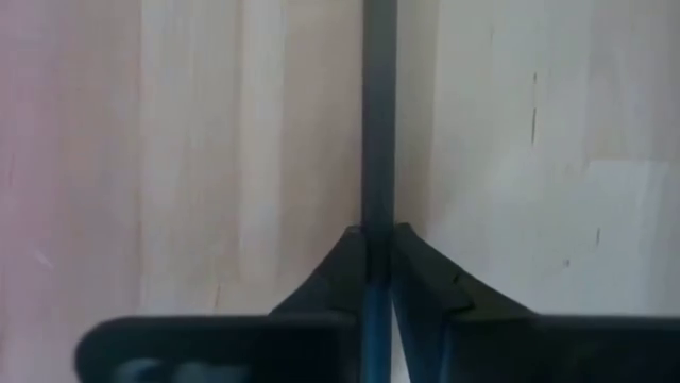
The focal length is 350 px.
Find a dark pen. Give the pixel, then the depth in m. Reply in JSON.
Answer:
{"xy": [377, 129], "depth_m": 0.085}

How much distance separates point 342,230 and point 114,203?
2.49 inches

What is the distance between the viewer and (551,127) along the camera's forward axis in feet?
0.275

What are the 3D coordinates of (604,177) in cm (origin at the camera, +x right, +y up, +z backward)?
(6.8, 0.4, -8.7)

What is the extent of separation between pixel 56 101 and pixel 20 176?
2.4 centimetres

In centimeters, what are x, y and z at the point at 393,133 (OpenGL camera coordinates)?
(1.3, 1.5, -8.5)

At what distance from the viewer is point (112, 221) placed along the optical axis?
94 mm

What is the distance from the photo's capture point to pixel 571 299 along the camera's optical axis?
0.301 feet

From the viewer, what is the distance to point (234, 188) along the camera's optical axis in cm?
8.9

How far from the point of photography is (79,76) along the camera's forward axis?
0.293 ft

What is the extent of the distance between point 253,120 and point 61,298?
3.04 inches

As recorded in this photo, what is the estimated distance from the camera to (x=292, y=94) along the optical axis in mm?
85

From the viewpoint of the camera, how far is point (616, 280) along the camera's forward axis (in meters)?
0.090

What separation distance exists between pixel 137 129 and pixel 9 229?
48 mm

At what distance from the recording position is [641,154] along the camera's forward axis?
0.086 metres
